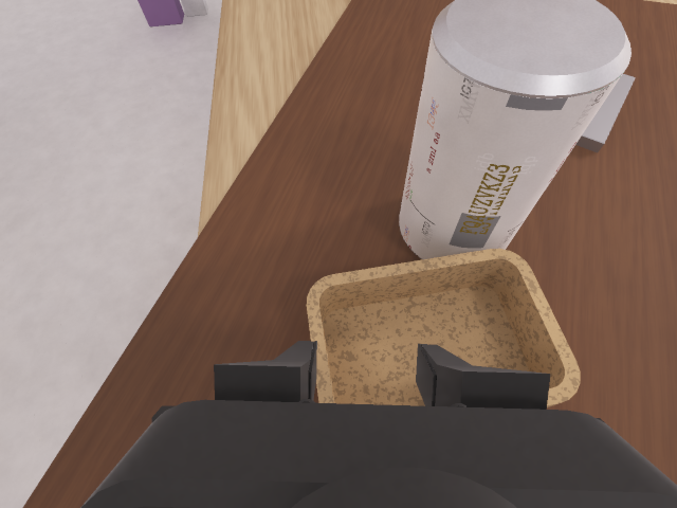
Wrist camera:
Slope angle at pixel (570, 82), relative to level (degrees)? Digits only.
45
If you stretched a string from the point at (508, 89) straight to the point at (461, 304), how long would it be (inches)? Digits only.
4.5
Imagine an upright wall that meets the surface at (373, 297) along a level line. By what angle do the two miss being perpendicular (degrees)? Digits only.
89
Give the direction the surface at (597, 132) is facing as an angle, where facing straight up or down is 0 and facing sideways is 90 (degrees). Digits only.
0
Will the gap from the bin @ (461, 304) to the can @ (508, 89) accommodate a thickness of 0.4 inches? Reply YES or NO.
NO
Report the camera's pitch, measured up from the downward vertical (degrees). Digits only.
31
